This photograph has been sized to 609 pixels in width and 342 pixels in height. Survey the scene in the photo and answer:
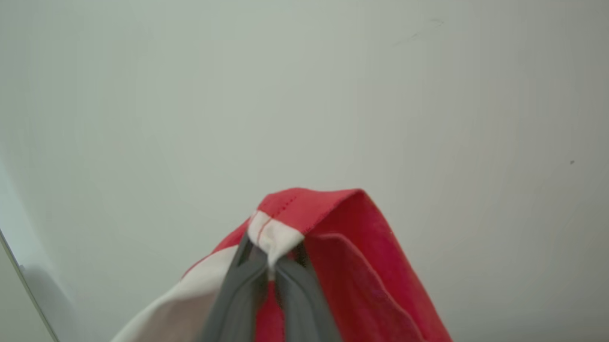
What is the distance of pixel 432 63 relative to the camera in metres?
0.444

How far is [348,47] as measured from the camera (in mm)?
454

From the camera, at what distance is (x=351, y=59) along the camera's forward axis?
1.501 ft

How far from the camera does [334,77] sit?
46.8 cm

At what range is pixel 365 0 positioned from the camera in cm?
43.8

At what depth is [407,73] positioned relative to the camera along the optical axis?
0.451 metres

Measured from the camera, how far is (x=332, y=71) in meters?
0.466

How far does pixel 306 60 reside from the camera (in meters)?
0.468

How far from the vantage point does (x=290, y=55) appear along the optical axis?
47.1 cm
